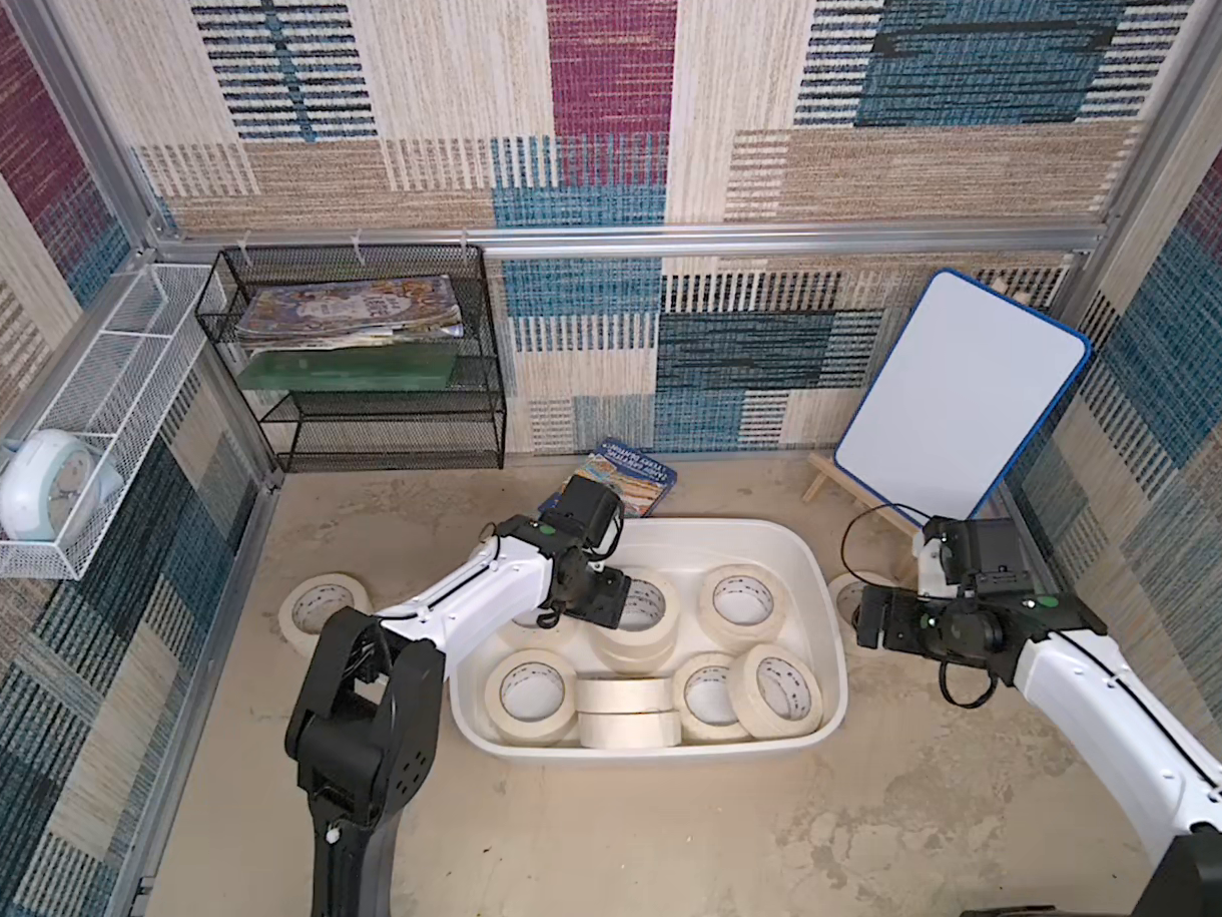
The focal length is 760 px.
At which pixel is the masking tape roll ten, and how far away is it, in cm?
(774, 692), 95.9 cm
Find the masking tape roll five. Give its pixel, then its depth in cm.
(531, 695), 97.3 cm
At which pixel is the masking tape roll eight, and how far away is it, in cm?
(595, 728), 85.2 cm
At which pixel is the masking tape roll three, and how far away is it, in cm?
(741, 605), 105.0 cm
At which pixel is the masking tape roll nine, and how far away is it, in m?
(704, 710), 0.943 m
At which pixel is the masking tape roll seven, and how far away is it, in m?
(623, 694), 0.871 m
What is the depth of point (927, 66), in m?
0.83
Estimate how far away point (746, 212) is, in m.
0.97
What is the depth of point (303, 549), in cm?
114.2
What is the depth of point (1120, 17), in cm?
80.3
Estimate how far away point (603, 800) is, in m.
0.88
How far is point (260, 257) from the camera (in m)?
0.95
